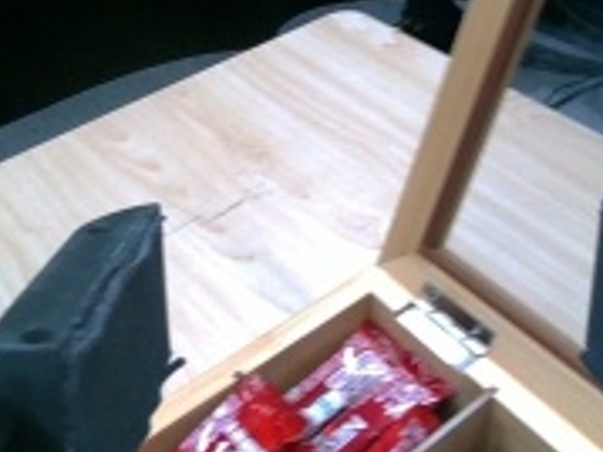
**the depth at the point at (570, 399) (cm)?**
Approximately 26.1 cm

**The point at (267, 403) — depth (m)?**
Approximately 0.276 m

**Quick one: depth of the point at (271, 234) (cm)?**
Approximately 45.3 cm

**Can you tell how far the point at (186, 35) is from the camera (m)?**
Approximately 1.350 m

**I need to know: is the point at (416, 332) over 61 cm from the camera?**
Nope

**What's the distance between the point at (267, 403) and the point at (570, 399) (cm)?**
Approximately 11.0 cm

